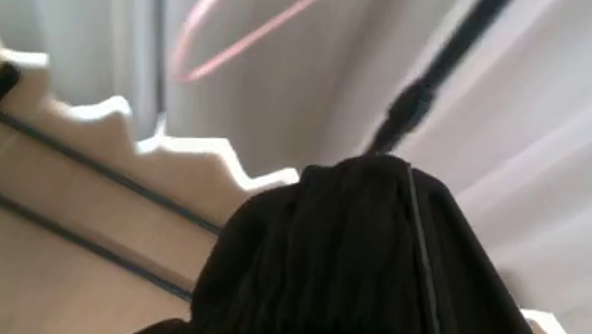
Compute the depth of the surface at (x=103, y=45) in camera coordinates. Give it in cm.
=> Approx. 108.8cm.
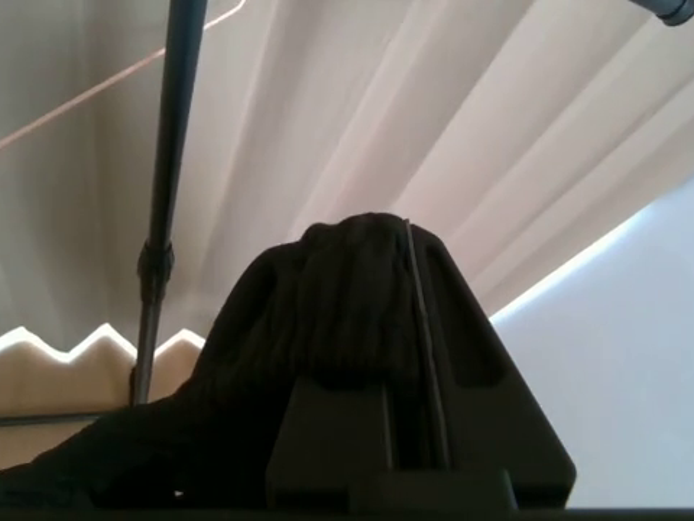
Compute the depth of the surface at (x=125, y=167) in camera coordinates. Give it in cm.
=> Approx. 71.5cm.
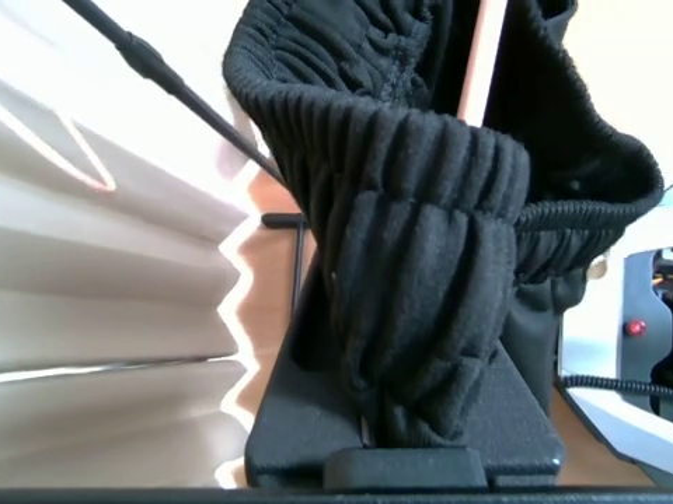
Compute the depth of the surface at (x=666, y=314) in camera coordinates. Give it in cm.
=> Approx. 82.7cm.
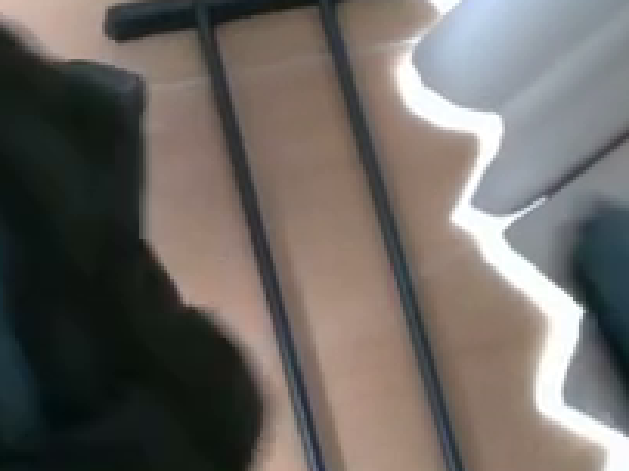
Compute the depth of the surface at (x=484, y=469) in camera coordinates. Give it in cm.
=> Approx. 117.7cm.
